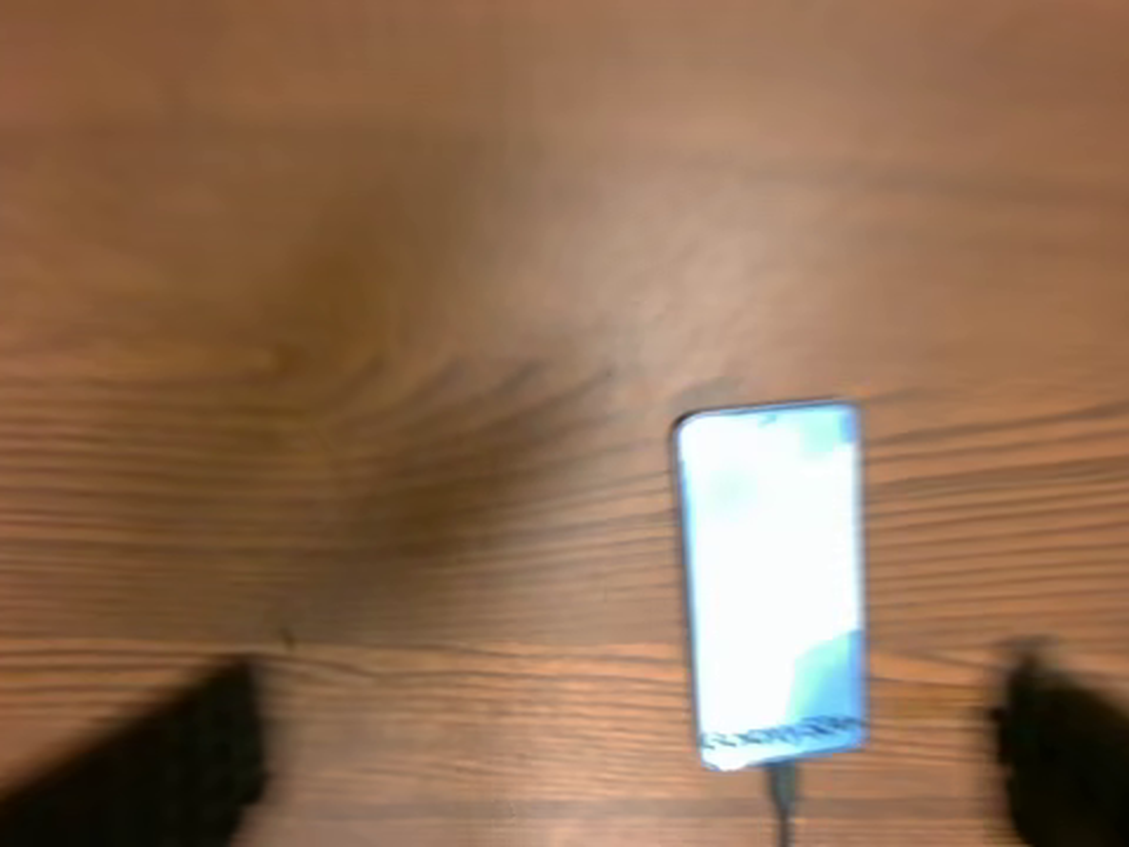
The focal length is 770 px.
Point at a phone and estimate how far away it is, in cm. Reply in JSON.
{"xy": [765, 457], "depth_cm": 31.7}
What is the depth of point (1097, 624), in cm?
35.6
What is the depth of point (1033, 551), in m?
0.347
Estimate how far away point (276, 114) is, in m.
0.286
